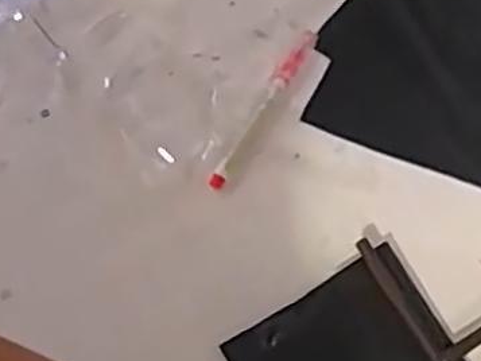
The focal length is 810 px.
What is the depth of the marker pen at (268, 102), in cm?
59.4
